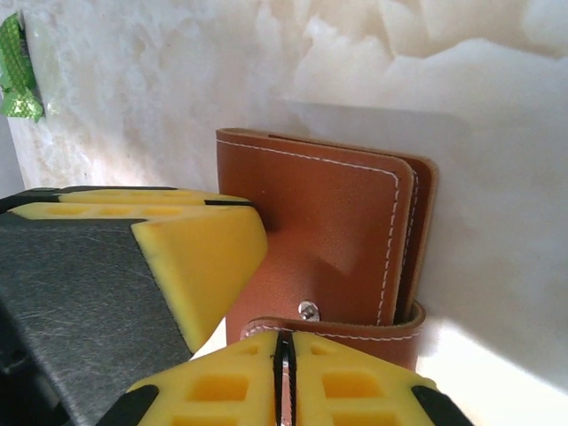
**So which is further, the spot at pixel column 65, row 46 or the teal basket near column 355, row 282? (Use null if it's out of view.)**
null

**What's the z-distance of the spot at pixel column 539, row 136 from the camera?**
It's about 7.1 cm away.

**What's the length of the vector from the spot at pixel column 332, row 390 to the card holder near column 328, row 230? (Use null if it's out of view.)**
Estimated: 4.1 cm.

